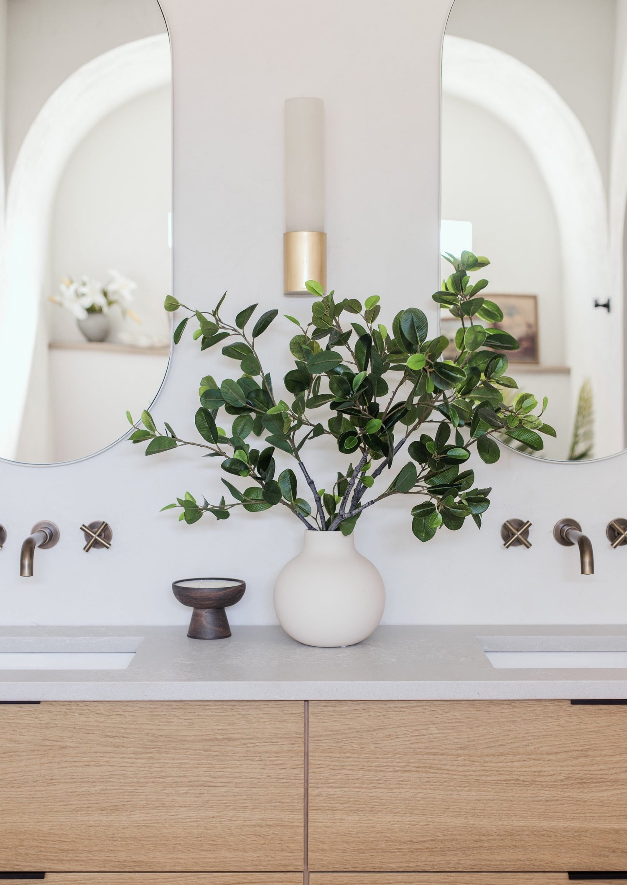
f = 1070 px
Query: Hey, how wide's the creamy white ceramic vase? Use metres.
Result: approx. 0.21 m
Query: Hey, how wide's the dark wood pedestal bowl? Use metres.
Result: approx. 0.12 m
Query: Hey, how wide's the wall sconce? Use metres.
Result: approx. 0.08 m
Query: What is the real-world size of the wall sconce at its longest? Use metres.
Result: approx. 0.40 m
